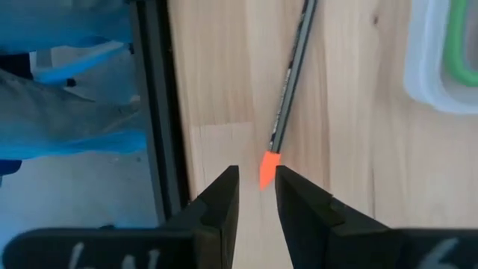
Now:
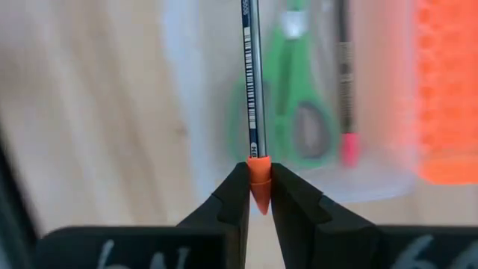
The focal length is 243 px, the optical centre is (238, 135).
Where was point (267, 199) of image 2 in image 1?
on the gripper
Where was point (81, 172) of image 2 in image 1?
[246, 53]
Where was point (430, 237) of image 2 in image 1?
on the gripper
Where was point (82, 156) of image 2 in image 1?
[252, 35]
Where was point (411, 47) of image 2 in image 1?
out of view
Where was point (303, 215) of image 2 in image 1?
on the gripper
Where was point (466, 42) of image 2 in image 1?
out of view
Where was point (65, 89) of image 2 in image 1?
out of view
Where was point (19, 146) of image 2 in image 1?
[188, 15]
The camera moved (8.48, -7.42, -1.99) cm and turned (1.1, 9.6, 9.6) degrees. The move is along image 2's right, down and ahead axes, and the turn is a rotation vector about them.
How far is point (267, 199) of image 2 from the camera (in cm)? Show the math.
Match in image 1: it moves with the camera, so can't triangulate
Depth ≈ 9.9 cm
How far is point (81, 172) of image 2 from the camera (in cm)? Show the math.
Match in image 1: (246, 53)
Lens distortion: small
Without the rotation = (246, 53) rotated by (-1.1, -9.6, -9.6) degrees = (192, 60)
Parallax in y = 60 - 172 = -112 px
Pixels from centre = 60 - 135 = -75 px
Depth = (focal length · move down - pixels from centre · move ahead) / parallax = (243 · (-7.42) - (-75) · (-1.99)) / (-112) = (-1803.06 - 149.25) / (-112) = -1952.31 / (-112) = 17.4 cm
